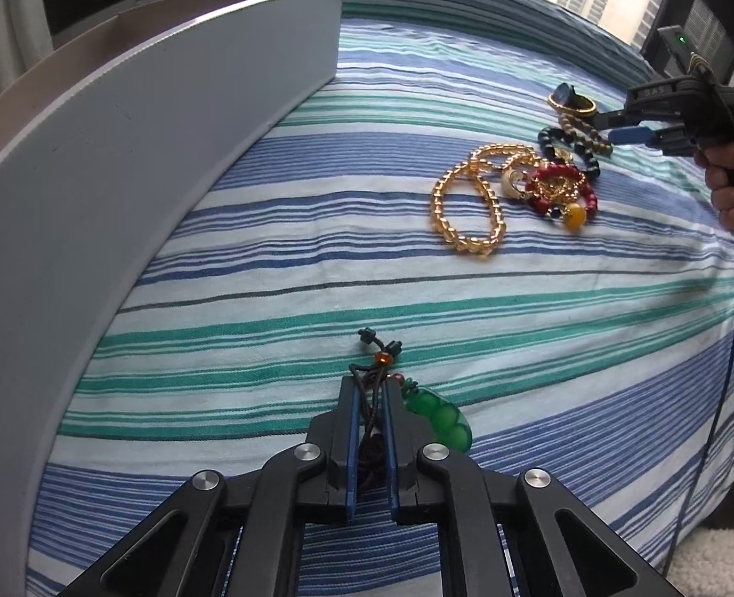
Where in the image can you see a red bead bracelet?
(561, 191)

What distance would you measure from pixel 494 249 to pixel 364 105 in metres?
0.16

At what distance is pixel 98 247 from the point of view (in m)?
0.10

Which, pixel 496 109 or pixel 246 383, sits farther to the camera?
pixel 496 109

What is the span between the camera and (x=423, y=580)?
3.49 inches

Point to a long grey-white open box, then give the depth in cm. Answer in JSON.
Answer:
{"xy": [102, 175], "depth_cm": 9.3}

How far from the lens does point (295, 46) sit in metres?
0.18

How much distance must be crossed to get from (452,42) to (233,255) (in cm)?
48.0

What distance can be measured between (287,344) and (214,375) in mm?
34

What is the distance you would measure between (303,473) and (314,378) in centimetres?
5.7

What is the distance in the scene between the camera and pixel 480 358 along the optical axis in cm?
13.8

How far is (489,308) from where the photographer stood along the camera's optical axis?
151mm

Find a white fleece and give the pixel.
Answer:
[721, 565]

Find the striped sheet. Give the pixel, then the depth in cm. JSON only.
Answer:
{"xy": [315, 282], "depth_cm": 14.8}

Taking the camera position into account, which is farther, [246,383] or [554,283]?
[554,283]

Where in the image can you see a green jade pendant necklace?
(438, 418)

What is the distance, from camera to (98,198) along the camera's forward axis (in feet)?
0.31

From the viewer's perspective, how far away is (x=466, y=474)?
0.07 metres

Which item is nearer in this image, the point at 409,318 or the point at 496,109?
the point at 409,318

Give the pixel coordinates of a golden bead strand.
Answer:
[468,202]

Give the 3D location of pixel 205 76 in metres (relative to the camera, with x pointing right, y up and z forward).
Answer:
(-0.080, 0.111, 0.121)

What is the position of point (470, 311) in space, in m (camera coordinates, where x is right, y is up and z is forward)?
(0.049, -0.006, 0.149)

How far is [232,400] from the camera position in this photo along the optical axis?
0.12m
